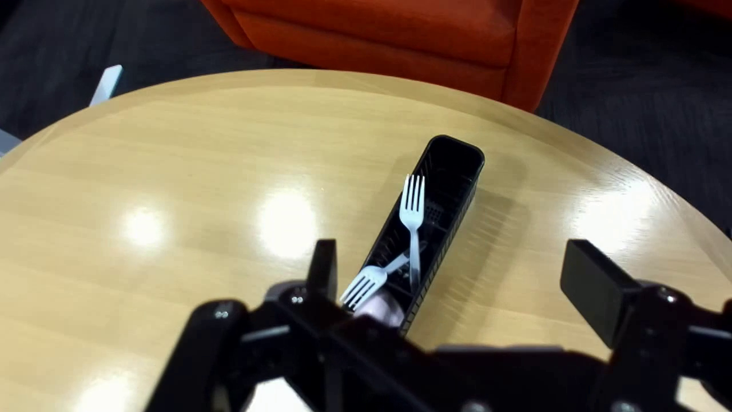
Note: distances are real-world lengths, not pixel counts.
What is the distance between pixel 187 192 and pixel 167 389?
1.943 ft

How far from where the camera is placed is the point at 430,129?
0.58 metres

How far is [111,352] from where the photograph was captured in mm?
574

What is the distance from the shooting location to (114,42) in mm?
1500

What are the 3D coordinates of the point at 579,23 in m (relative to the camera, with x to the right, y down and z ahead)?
(0.593, -0.521, 1.183)

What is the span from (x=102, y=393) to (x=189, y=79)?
0.48 metres

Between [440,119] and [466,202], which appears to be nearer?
[466,202]

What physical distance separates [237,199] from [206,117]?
155 mm

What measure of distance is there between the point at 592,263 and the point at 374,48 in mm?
864

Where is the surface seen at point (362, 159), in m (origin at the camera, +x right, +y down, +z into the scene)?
(-0.008, -0.068, 0.585)

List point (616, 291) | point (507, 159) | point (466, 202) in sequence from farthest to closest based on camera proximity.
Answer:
1. point (507, 159)
2. point (466, 202)
3. point (616, 291)

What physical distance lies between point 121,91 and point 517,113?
136.9 centimetres

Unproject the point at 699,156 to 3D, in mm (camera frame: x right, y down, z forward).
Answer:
(798, -124, 1013)

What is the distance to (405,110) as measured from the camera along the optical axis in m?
0.59

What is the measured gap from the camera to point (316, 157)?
0.60 metres

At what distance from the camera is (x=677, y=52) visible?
110.7 cm

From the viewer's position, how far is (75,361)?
57.9 cm

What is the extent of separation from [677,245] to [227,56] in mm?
1332

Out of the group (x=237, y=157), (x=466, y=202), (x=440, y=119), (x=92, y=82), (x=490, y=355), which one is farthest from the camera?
(x=92, y=82)

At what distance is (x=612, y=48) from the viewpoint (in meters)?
1.14

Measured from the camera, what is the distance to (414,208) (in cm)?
42.7

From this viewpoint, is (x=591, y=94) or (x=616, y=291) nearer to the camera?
(x=616, y=291)

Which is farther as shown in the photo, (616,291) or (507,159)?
(507,159)
